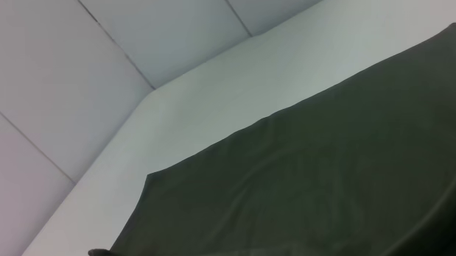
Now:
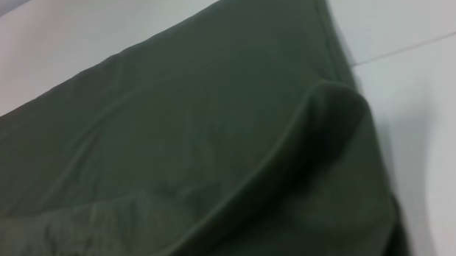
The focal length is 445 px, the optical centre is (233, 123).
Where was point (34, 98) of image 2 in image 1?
[195, 154]
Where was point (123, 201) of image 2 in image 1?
[277, 250]
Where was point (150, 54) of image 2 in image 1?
[298, 117]
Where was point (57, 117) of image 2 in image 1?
[215, 171]
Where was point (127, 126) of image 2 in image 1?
[279, 182]
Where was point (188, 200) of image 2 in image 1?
[341, 254]
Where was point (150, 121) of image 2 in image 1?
[300, 178]
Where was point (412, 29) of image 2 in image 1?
out of view
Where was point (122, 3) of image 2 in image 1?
[271, 72]
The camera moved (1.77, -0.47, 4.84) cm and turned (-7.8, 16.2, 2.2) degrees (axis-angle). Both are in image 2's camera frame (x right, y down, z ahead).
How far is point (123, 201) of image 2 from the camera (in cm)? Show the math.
In image 1: (277, 250)
Lens distortion: small
With the camera's turn undone = (277, 250) rotated by (7.8, -16.2, -2.2) degrees = (154, 188)
Disparity in x = 154 − 123 = 31 px
Pixels from centre = 154 − 233 = -79 px
Depth = (focal length × move right − pixels from centre × move ahead) ÷ disparity = (445 × 1.77 − (-79) × 4.84) ÷ 31 = (787.65 − (-382.36)) ÷ 31 = 1170.01 ÷ 31 = 37.7 cm
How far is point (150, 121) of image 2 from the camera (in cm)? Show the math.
In image 1: (300, 178)
Lens distortion: small
With the camera's turn undone = (300, 178) rotated by (7.8, -16.2, -2.2) degrees = (174, 117)
Disparity in x = 174 − 150 = 24 px
Pixels from centre = 174 − 233 = -59 px
Depth = (focal length × move right − pixels from centre × move ahead) ÷ disparity = (445 × 1.77 − (-59) × 4.84) ÷ 24 = (787.65 − (-285.56)) ÷ 24 = 1073.21 ÷ 24 = 44.7 cm
